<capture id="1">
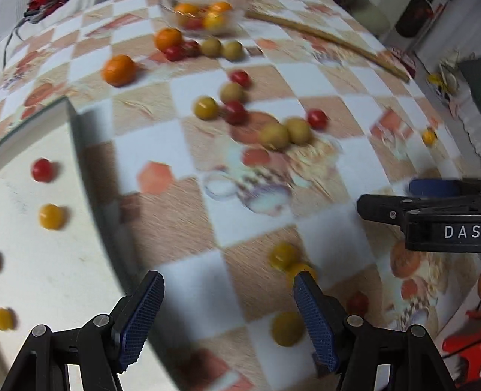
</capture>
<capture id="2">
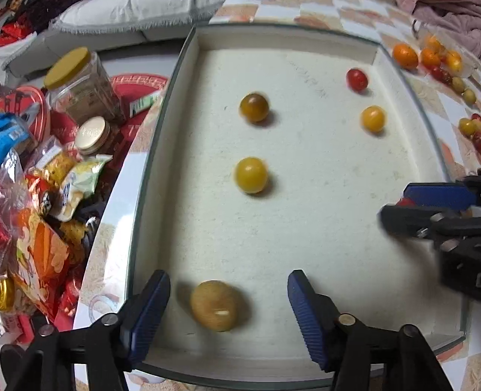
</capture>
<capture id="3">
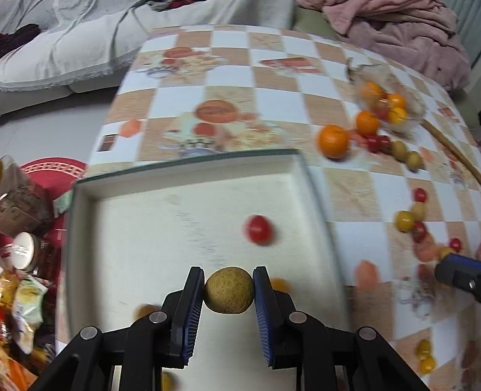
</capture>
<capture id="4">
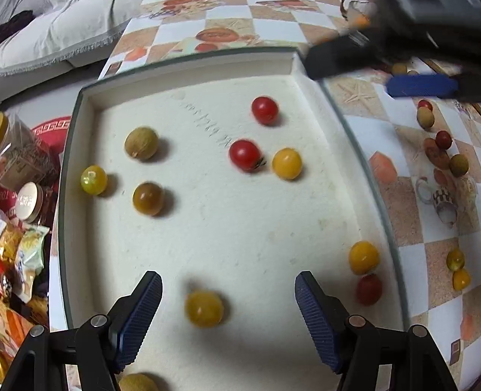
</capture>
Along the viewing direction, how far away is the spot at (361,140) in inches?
7.5
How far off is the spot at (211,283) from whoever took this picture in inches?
5.5
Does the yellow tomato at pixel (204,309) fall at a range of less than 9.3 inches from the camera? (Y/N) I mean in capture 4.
Y.
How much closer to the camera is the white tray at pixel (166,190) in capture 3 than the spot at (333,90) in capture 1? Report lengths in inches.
2.1
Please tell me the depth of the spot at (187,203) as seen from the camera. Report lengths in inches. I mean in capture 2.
5.9
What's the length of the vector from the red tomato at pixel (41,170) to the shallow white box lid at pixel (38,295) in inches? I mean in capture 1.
4.4
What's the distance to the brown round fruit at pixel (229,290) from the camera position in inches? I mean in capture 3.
4.0
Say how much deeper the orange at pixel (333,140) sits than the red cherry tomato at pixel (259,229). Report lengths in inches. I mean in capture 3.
1.9
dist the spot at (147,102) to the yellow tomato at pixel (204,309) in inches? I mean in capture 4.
7.2
